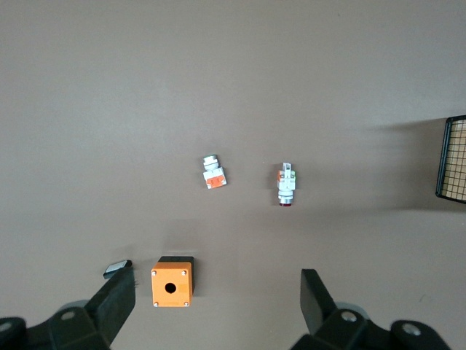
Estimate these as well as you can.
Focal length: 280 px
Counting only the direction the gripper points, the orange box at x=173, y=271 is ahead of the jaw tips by 35.9 centimeters.
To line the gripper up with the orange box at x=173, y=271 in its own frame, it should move 10.8 centimeters left and 14.7 centimeters down.
